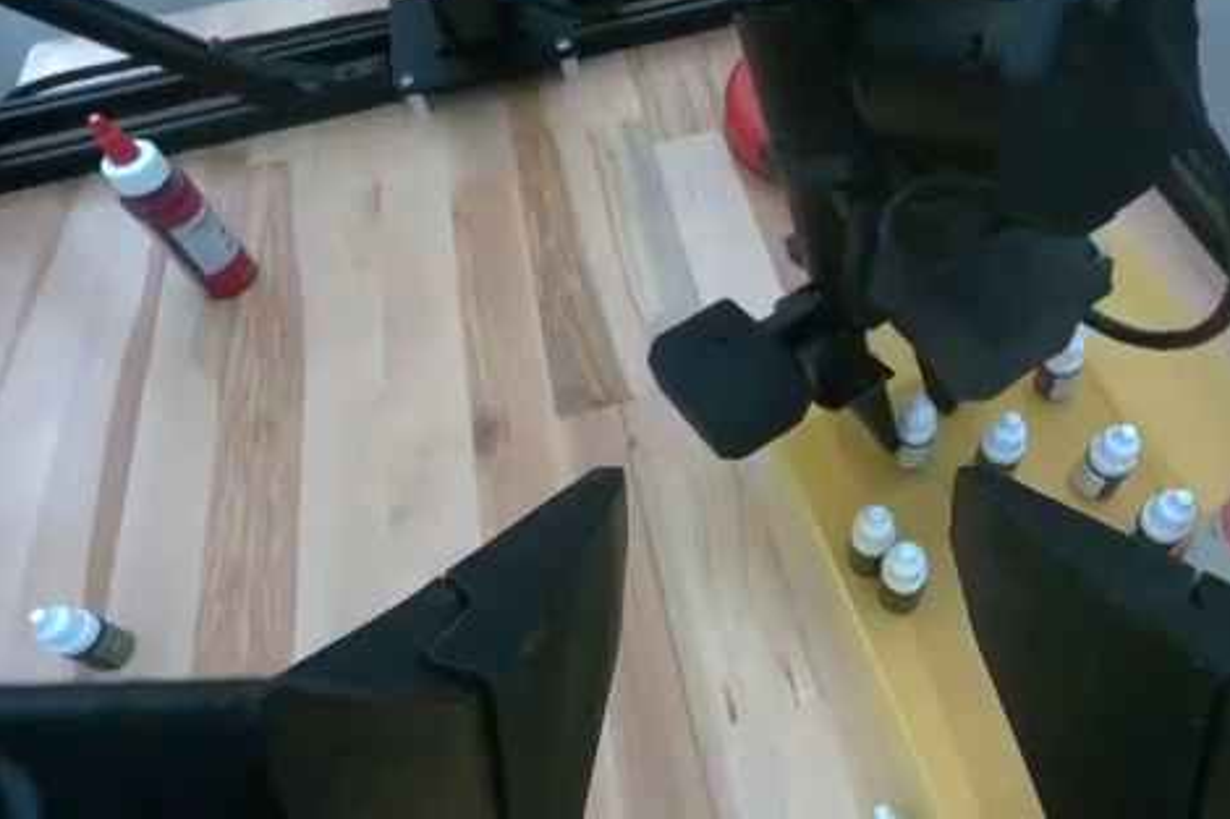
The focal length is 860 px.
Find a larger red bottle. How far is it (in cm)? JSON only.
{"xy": [179, 210], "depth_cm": 44.6}
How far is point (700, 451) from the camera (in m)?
0.412
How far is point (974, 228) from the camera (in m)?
0.248
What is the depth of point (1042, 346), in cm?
25.8
